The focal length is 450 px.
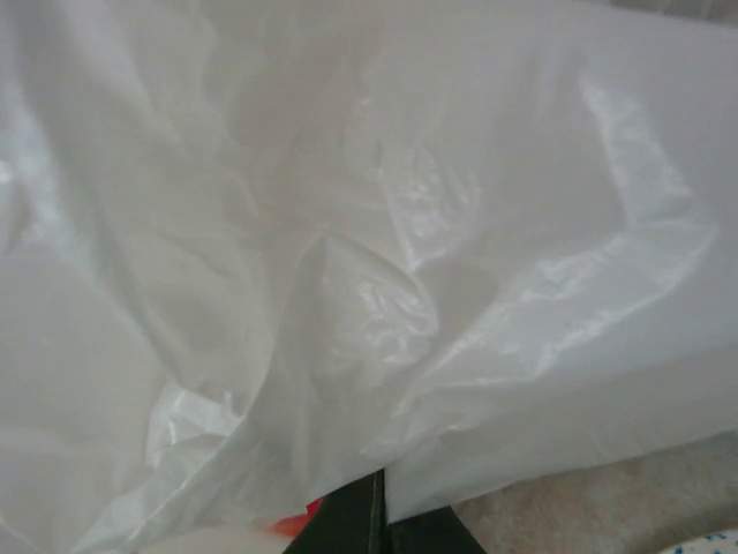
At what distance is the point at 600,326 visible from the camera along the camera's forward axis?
206mm

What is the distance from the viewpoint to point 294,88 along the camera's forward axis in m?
0.274

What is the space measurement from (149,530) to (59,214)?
185 millimetres

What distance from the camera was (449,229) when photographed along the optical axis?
0.234 meters

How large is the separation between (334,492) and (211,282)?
0.214m

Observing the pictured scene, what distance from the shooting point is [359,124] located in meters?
0.261

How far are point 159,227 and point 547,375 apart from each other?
23.0 centimetres

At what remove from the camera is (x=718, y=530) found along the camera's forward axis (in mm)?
176

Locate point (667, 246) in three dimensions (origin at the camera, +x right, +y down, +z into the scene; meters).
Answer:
(0.139, -0.015, 0.212)

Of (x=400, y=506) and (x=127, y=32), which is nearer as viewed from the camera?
(x=400, y=506)

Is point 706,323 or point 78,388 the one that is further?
point 78,388

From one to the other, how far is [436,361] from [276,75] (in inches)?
7.77

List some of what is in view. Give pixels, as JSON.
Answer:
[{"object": "film", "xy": [438, 289]}]

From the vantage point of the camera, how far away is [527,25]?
0.240m

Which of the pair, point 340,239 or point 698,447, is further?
point 340,239

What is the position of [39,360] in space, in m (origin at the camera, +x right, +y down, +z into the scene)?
(-0.190, 0.047, 0.254)

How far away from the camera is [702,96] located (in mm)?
223

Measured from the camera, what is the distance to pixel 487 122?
0.789 feet
